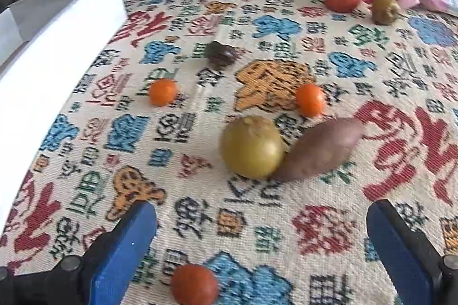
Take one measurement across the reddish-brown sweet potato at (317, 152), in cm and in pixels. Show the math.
True span ≈ 3.7 cm
Endpoints: (306, 130), (328, 171)
Apparent span = √((328 - 306)² + (171 - 130)²) = 47 px
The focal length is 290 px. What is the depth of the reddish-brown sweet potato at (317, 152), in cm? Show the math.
Depth = focal length × true span / apparent span = 290 × 3.7 / 47 = 22.8 cm
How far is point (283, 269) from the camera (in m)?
0.18
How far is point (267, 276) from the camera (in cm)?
18.1
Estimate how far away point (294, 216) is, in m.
0.21
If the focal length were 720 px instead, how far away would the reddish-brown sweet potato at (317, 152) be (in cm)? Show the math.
Depth = focal length × true span / apparent span = 720 × 3.7 / 47 = 56.7 cm
